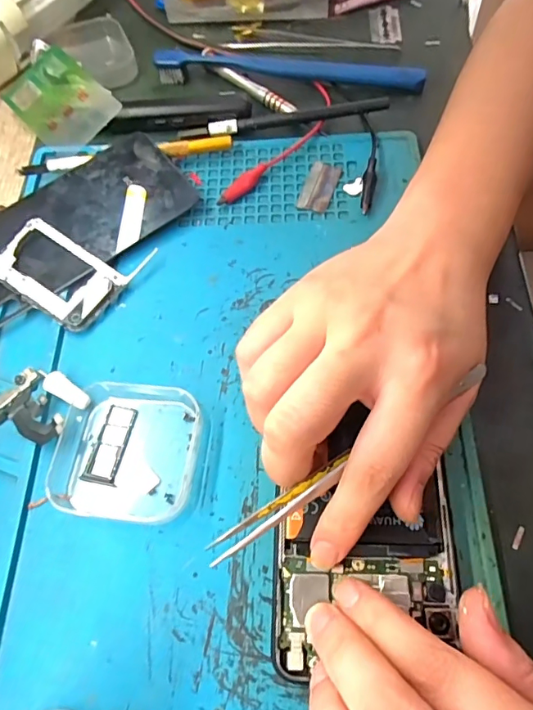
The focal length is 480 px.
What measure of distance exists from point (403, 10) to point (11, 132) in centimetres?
30.4

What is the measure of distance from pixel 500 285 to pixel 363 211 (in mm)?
88

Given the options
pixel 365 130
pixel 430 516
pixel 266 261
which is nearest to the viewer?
pixel 430 516

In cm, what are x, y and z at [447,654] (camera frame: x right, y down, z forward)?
(6.0, 9.9, 15.2)

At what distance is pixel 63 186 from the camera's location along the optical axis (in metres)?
0.305

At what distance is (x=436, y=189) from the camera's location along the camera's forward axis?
0.229 metres

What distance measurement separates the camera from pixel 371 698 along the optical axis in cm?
13.9

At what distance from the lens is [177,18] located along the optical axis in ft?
1.282

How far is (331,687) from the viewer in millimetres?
159

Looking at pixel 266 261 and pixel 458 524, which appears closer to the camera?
pixel 458 524

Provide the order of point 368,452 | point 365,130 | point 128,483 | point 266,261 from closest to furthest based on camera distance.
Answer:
point 368,452, point 128,483, point 266,261, point 365,130

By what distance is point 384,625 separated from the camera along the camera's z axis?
0.165 metres

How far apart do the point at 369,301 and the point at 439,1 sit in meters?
0.332

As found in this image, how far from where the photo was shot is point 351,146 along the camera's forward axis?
0.315m

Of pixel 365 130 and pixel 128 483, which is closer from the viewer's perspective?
pixel 128 483

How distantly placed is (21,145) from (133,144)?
94mm

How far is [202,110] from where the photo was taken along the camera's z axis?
32.8cm

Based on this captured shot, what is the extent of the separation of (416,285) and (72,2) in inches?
14.74

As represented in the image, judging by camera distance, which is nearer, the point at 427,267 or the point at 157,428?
the point at 427,267

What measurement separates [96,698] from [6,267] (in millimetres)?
218

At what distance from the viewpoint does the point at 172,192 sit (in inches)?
11.66

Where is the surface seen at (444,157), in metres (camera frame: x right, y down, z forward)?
(0.088, -0.096, 0.240)

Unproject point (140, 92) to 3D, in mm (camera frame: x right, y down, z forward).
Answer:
(-91, -191, 367)
